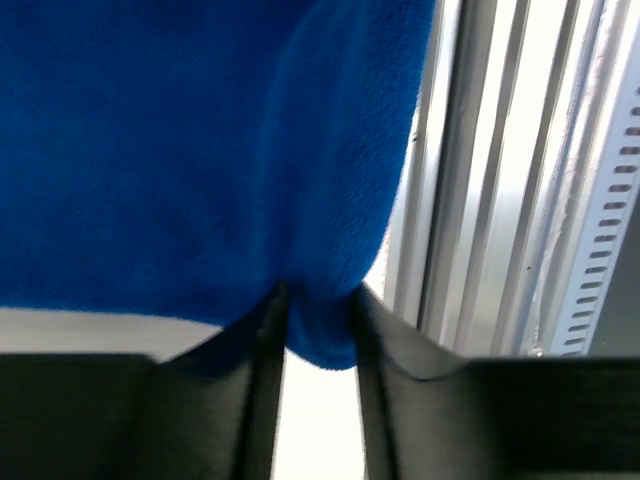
* **point (547, 330) distance from viewpoint (centimeters):** 25.0
* **depth order point (112, 248) vs point (439, 163) - farther:** point (439, 163)
* **camera range to point (577, 220) (centimeters):** 22.9
* **larger camera distance point (417, 286) or point (382, 174):** point (417, 286)
* **point (577, 73) observed depth (centimeters):** 20.0
* **point-to-point distance point (112, 248)–point (439, 163) (centimeters):** 16.1
* **distance from point (577, 73) to point (547, 330) (centimeters):** 15.2
